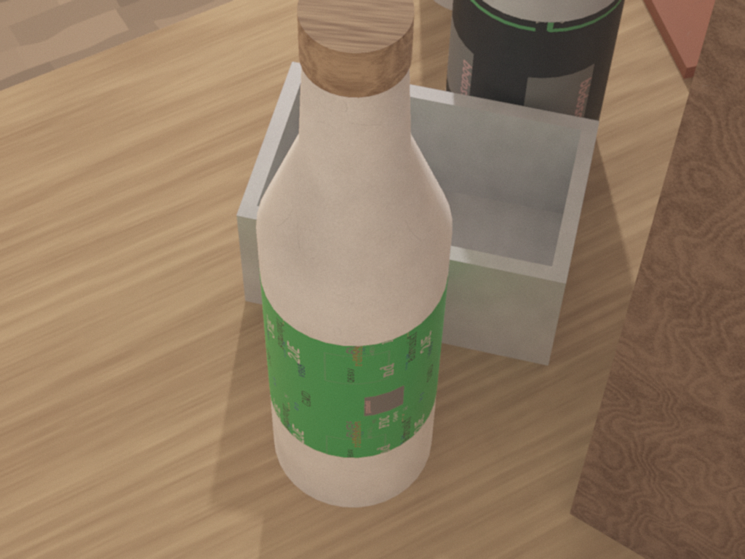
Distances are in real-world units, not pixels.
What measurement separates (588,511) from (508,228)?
13.3 centimetres

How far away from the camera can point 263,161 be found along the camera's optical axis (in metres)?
0.580

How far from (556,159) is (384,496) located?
15.2cm

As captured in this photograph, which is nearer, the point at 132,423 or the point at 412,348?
the point at 412,348

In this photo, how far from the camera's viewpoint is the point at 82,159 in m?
0.653

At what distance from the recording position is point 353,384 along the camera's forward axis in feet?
1.601

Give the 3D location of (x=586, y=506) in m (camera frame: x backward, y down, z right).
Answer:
(-0.552, 0.082, 0.078)

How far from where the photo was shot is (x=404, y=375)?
49.3 cm

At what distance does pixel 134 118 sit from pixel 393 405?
225 millimetres

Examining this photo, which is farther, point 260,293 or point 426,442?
point 260,293

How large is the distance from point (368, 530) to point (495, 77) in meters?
0.181

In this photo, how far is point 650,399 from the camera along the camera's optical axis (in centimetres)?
47.5

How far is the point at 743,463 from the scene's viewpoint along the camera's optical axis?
471mm

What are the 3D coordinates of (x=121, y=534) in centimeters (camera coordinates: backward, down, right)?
(-55.7, 9.3, -9.2)

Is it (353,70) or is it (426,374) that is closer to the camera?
(353,70)

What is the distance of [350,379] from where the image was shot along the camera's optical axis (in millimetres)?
485

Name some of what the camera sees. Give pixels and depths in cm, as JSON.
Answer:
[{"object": "bottle", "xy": [353, 263], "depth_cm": 44.0}]

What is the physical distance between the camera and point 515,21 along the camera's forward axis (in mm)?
563
